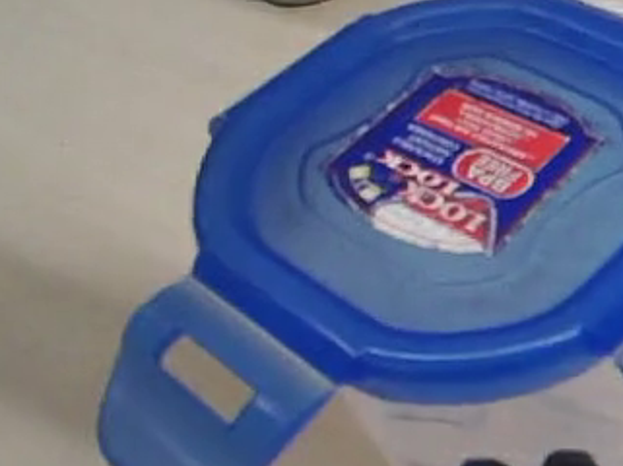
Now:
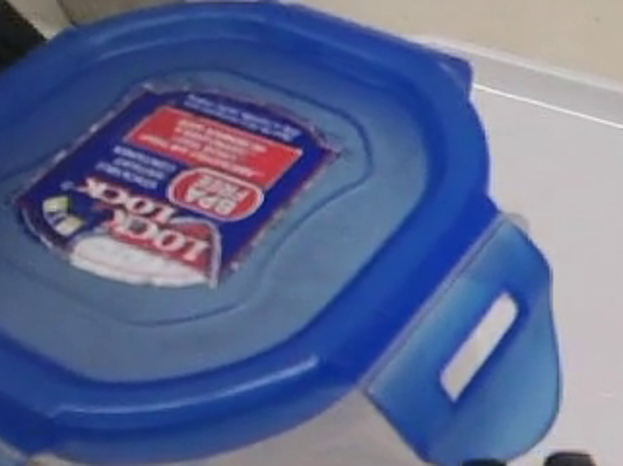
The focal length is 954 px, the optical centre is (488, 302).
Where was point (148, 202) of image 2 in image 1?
[436, 176]
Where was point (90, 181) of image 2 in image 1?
[388, 154]
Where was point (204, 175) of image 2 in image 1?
[484, 155]
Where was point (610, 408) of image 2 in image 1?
out of view
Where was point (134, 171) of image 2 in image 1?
[425, 148]
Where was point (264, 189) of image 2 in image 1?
[535, 171]
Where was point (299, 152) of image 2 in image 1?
[567, 139]
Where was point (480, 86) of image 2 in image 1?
out of view
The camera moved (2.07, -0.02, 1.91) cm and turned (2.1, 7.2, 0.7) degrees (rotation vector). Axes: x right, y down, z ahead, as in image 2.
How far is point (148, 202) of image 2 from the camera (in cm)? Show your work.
In image 1: (436, 176)
Lens distortion: small
Corrected for the turn = (436, 176) rotated by (-2.1, -7.2, -0.7) degrees = (313, 211)
Disparity in x = 313 - 148 = 165 px
Pixels from centre = 313 - 488 = -175 px
Depth = (focal length * move right - pixels from centre * move ahead) / disparity = (954 * 2.07 - (-175) * 1.91) / 165 = (1974.78 - (-334.25)) / 165 = 2309.03 / 165 = 14.0 cm
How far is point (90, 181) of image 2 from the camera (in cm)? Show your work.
In image 1: (388, 154)
Lens distortion: small
Corrected for the turn = (388, 154) rotated by (-2.1, -7.2, -0.7) degrees = (264, 189)
Disparity in x = 264 - 90 = 174 px
Pixels from centre = 264 - 488 = -224 px
Depth = (focal length * move right - pixels from centre * move ahead) / disparity = (954 * 2.07 - (-224) * 1.91) / 174 = (1974.78 - (-427.84)) / 174 = 2402.62 / 174 = 13.8 cm
